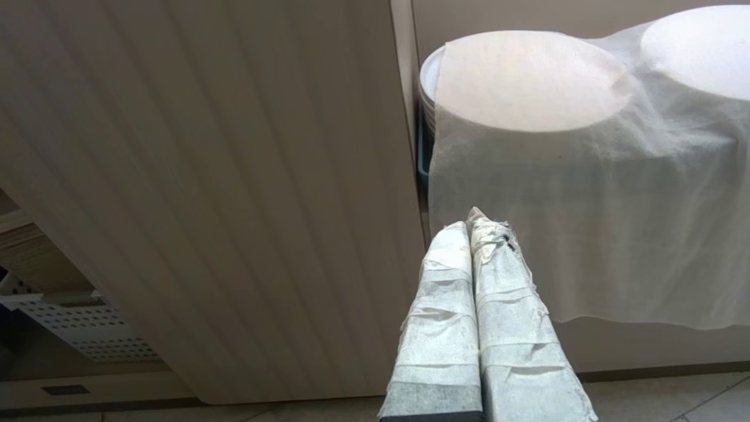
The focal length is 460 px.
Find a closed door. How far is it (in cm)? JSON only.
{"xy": [210, 185], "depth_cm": 43.7}
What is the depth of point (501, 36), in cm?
57.1
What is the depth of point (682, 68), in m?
0.481
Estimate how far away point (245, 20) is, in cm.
33.1
